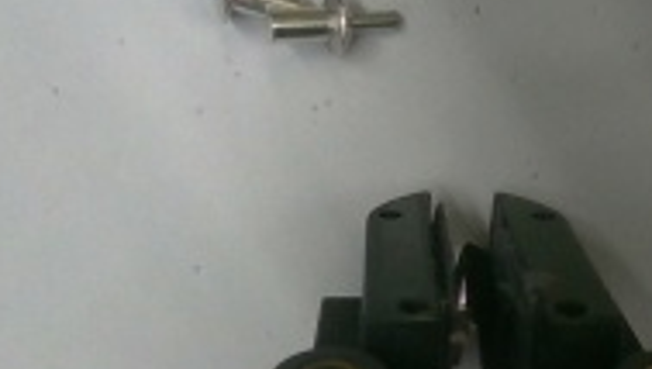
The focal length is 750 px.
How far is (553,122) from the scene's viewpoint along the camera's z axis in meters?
0.109

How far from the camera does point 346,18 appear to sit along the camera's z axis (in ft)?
0.354

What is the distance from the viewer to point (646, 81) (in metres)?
0.108

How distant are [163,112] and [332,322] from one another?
0.046 m

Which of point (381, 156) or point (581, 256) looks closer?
point (581, 256)

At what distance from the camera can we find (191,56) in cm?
11.4

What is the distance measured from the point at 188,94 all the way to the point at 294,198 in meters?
0.022

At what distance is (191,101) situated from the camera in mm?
114

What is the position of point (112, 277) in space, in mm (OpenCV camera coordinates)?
(-32, 14, 115)

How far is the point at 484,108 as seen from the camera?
0.110 metres

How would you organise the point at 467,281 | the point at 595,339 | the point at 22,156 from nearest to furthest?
the point at 595,339 → the point at 467,281 → the point at 22,156

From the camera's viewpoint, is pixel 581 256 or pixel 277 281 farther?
pixel 277 281

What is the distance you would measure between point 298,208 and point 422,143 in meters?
0.021

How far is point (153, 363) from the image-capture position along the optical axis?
0.374 feet

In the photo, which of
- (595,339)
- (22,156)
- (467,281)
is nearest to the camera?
(595,339)

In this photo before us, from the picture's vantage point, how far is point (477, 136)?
0.362 feet

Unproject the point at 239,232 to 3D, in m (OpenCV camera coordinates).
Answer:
(-0.013, 0.007, 0.113)

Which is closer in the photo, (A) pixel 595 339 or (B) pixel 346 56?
(A) pixel 595 339

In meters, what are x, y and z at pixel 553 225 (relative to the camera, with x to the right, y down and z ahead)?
(0.026, 0.005, 0.085)

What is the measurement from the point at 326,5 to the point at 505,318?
0.054m

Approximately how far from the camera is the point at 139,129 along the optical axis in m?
0.115

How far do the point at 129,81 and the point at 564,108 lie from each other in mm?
65
